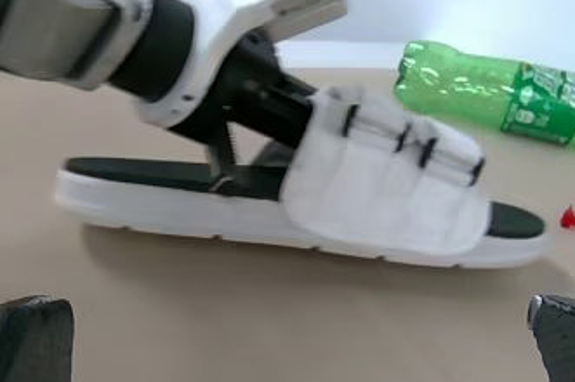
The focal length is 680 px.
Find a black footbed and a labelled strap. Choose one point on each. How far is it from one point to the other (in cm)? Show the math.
Black footbed: at (257, 183), depth ≈ 32.2 cm
Labelled strap: at (381, 177), depth ≈ 31.2 cm
Difference across the image ≈ 5.6 cm
Depth difference = 32.2 - 31.2 = 1.0 cm
Distance = √(difference across the image² + depth difference²) = √(5.6² + 1.0²) = 5.7 cm
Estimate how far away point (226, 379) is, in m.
0.278
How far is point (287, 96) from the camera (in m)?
0.312
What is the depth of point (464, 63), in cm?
57.3
